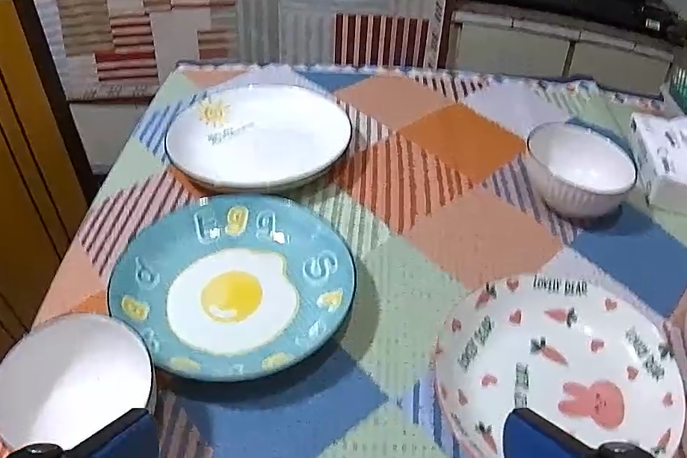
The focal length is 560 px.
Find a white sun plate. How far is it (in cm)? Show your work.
Position in the image: (258, 137)
Opposite edges: (166, 138), (351, 138)
Span in pixels = 351 − 166 = 185 px
Real span ≈ 19.8 cm
Depth = focal length × real span ÷ span in pixels = 560 × 19.8 ÷ 185 = 59.9 cm
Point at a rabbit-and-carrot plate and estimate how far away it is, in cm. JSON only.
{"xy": [559, 376], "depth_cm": 39.7}
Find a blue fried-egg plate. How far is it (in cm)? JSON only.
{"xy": [232, 295], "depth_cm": 45.5}
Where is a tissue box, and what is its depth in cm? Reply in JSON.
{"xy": [679, 166], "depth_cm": 51.2}
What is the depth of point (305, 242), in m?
0.478
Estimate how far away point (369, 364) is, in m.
0.414
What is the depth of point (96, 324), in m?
0.367
